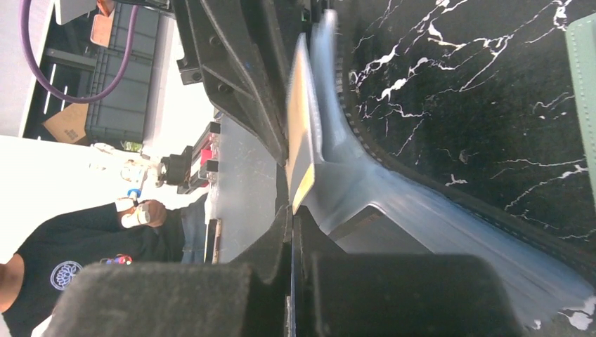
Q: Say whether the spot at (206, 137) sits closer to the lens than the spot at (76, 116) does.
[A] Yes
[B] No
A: [A]
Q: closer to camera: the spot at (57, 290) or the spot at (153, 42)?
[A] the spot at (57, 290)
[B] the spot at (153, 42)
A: [A]
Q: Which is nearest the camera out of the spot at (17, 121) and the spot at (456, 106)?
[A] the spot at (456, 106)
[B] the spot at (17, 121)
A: [A]
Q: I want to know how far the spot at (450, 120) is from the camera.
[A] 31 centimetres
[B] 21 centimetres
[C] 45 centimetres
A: [B]
